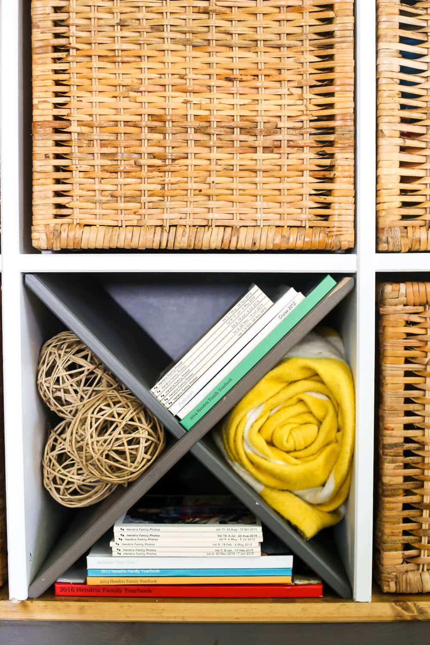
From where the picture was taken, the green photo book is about 69.1 centimeters away.
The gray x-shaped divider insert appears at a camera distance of 69.1 centimeters.
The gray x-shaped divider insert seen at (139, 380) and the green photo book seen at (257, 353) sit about 12.4 centimeters from each other.
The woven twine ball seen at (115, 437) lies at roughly 69.6 centimeters from the camera.
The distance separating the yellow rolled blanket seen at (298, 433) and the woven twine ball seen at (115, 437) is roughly 18.8 centimeters.
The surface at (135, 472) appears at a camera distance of 70.4 centimeters.
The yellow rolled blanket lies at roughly 69.9 centimeters from the camera.
